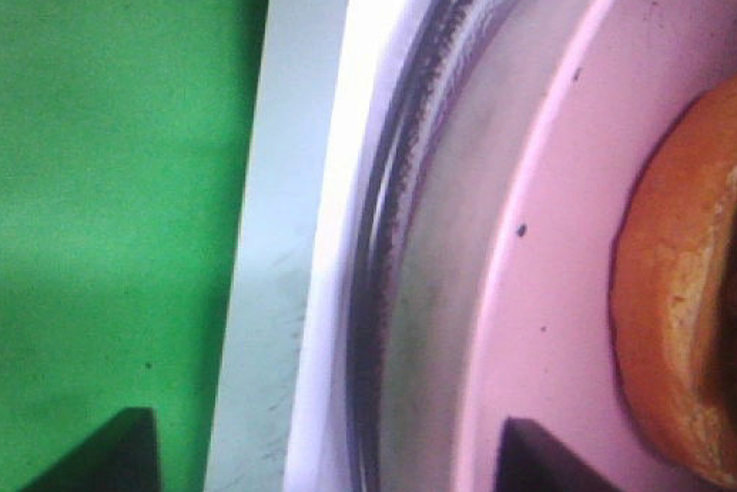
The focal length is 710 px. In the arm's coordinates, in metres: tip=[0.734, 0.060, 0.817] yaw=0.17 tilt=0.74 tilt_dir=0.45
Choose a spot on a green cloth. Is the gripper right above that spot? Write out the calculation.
Green cloth: at (50, 178)
Spot straight below the gripper: (337, 463)
Error right in the picture ~ -0.023 m
Error up in the picture ~ 0.045 m
Picture right, in the arm's axes = (cos(yaw), sin(yaw)) = (cos(0.17), sin(0.17)) = (0.986, 0.169)
Picture up, in the arm's axes = (-sin(yaw), cos(yaw)) = (-0.169, 0.986)
Move = error right * picture right + error up * picture up = -0.023 * (0.986, 0.169) + 0.045 * (-0.169, 0.986) = (-0.030, 0.040) m
New position = tip + move = (0.734, 0.060) + (-0.030, 0.040) = (0.704, 0.100) m
Length of the move = sqrt((-0.030)**2 + 0.040**2) = 0.050 m
Lined up (within 0.02 m)? 0.050 >= 0.02, so no
